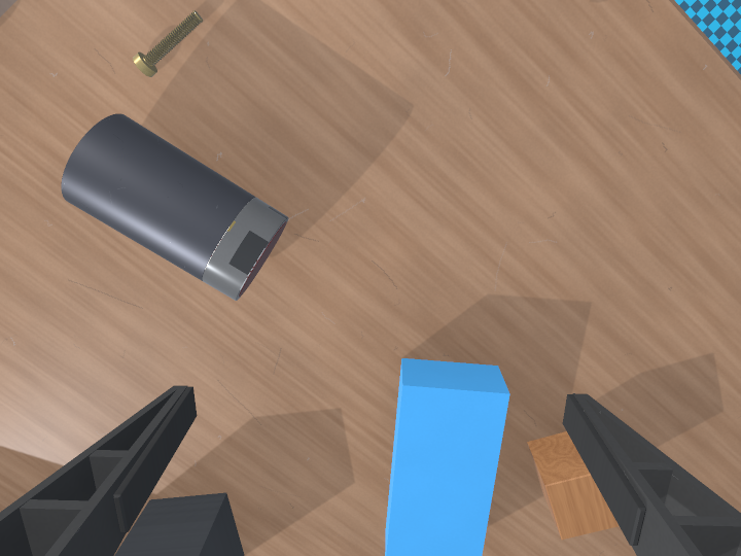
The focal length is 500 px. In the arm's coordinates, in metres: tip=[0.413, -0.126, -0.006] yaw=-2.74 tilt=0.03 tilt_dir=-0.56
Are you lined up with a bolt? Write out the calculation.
Bolt: pixel (166, 45)
Spot straight below the gripper: (383, 299)
Error right in the picture: about -0.070 m
Error up in the picture: about 0.086 m
Picture right, in the arm's axes = (cos(yaw), sin(yaw)) = (cos(-2.74), sin(-2.74)) = (-0.920, -0.391)
Picture up, in the arm's axes = (-sin(yaw), cos(yaw)) = (0.391, -0.920)
Move = error right * picture right + error up * picture up = -0.070 * (-0.920, -0.391) + 0.086 * (0.391, -0.920) = (0.098, -0.052) m
Goal = tip + move = (0.413, -0.126) + (0.098, -0.052) = (0.511, -0.178) m
Length of the move = sqrt(0.098^2 + (-0.052)^2) = 0.111 m
Lined up (within 0.02 m)? 0.111 >= 0.02, so no
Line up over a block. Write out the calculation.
Block: pixel (445, 457)
Spot straight below the gripper: (383, 299)
Error right in the picture: about 0.024 m
Error up in the picture: about -0.054 m
Picture right, in the arm's axes = (cos(yaw), sin(yaw)) = (cos(-2.74), sin(-2.74)) = (-0.920, -0.391)
Picture up, in the arm's axes = (-sin(yaw), cos(yaw)) = (0.391, -0.920)
Move = error right * picture right + error up * picture up = 0.024 * (-0.920, -0.391) + (-0.054) * (0.391, -0.920) = (-0.043, 0.040) m
Goal = tip + move = (0.413, -0.126) + (-0.043, 0.040) = (0.370, -0.086) m
Length of the move = sqrt((-0.043)^2 + 0.040^2) = 0.059 m
Lined up before the move (within 0.02 m)? 0.059 >= 0.02, so no
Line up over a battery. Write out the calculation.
Battery: pixel (171, 204)
Spot straight below the gripper: (383, 299)
Error right in the picture: about -0.062 m
Error up in the picture: about 0.041 m
Picture right, in the arm's axes = (cos(yaw), sin(yaw)) = (cos(-2.74), sin(-2.74)) = (-0.920, -0.391)
Picture up, in the arm's axes = (-sin(yaw), cos(yaw)) = (0.391, -0.920)
Move = error right * picture right + error up * picture up = -0.062 * (-0.920, -0.391) + 0.041 * (0.391, -0.920) = (0.073, -0.013) m
Goal = tip + move = (0.413, -0.126) + (0.073, -0.013) = (0.486, -0.139) m
Length of the move = sqrt(0.073^2 + (-0.013)^2) = 0.074 m
Lined up before the move (within 0.02 m)? 0.074 >= 0.02, so no
